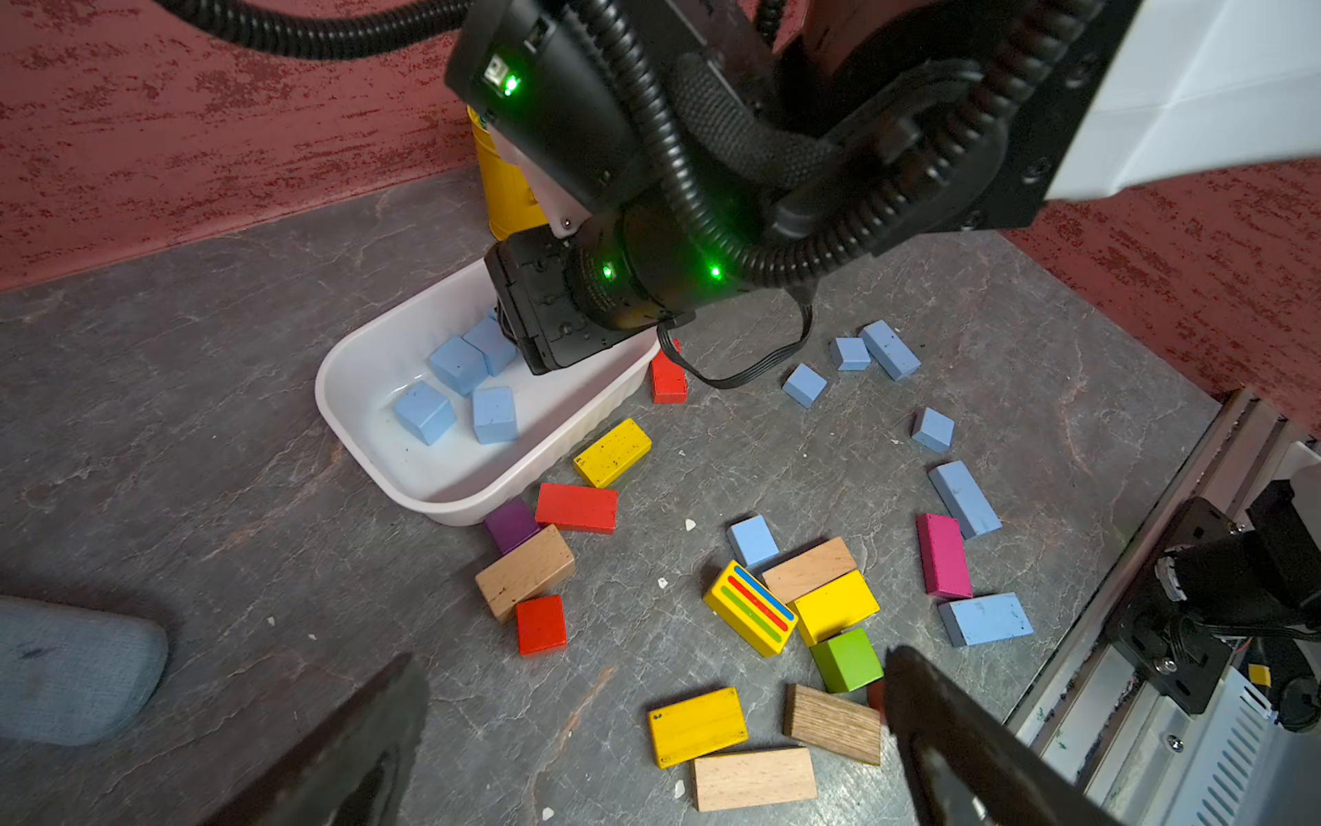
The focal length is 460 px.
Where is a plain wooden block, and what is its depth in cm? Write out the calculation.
Position in the image: (754, 778)
Endpoints: (694, 785), (813, 772)
Size in pixels = √((813 - 694)² + (785 - 772)²) = 120 px
Real size ≈ 7.5 cm
Distance from the camera = focal length × real size / size in pixels = 460 × 7.5 / 120 = 28.8 cm
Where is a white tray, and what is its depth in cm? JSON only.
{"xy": [451, 480], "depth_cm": 36.1}
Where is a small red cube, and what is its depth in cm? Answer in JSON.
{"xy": [543, 634], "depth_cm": 29.3}
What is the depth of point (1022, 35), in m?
0.089
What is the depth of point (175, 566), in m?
0.309
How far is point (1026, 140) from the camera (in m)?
0.110
